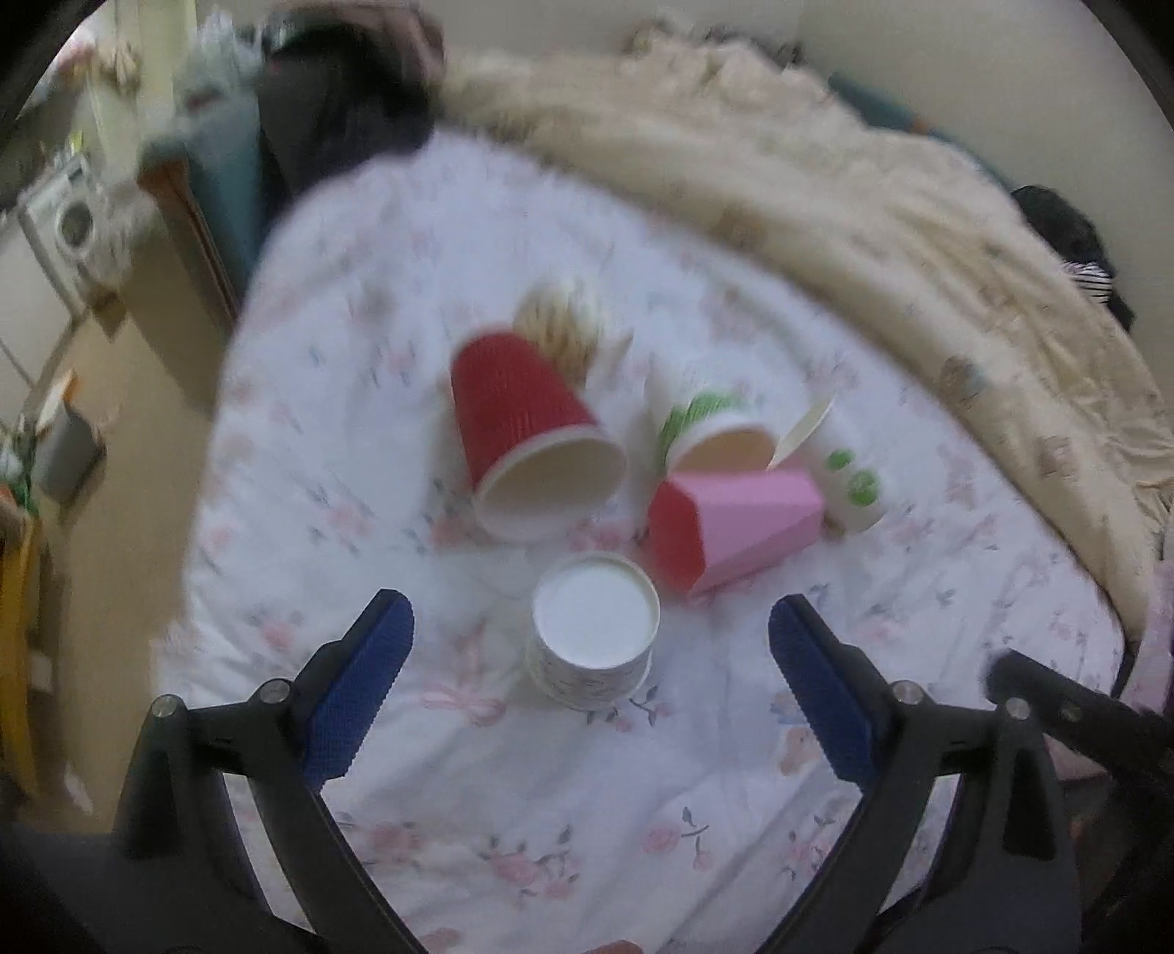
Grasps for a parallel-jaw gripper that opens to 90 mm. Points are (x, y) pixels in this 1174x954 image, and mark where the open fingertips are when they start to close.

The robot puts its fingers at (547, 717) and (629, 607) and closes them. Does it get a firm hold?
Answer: No

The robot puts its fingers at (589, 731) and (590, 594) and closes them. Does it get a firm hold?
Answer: No

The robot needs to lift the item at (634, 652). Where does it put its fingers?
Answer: [[516, 591], [659, 680]]

